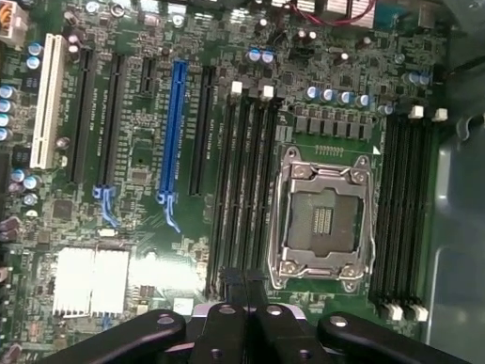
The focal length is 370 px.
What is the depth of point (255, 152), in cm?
26.4
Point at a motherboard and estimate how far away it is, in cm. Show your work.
Location: (185, 143)
Edges: (12, 171), (381, 200)
Size in pixels = √((381 − 12)² + (200 − 171)²) = 370 px
Physical size ≈ 26.1 cm
Distance from the camera = focal length × physical size ÷ size in pixels = 370 × 26.1 ÷ 370 = 26.1 cm
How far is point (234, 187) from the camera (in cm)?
26.2
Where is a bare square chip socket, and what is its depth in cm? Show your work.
Location: (321, 215)
Edges: (320, 279), (323, 164)
Size in pixels = √((323 − 320)² + (279 − 164)²) = 115 px
Physical size ≈ 8.4 cm
Distance from the camera = focal length × physical size ÷ size in pixels = 370 × 8.4 ÷ 115 = 27.0 cm
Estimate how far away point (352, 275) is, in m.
0.273
